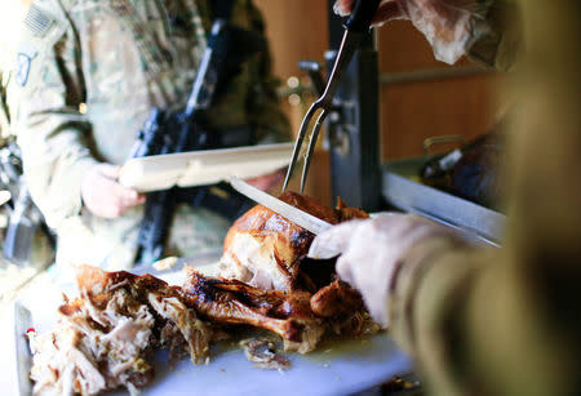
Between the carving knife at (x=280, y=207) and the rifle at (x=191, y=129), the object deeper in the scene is the rifle.
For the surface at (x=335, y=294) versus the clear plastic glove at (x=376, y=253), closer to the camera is the clear plastic glove at (x=376, y=253).
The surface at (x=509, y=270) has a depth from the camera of 58.7 centimeters.
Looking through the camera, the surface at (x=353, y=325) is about 91.6 centimeters away.
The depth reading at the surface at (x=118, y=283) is 91.0 centimeters.
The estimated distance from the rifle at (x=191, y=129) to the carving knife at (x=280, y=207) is 47.2 centimeters.
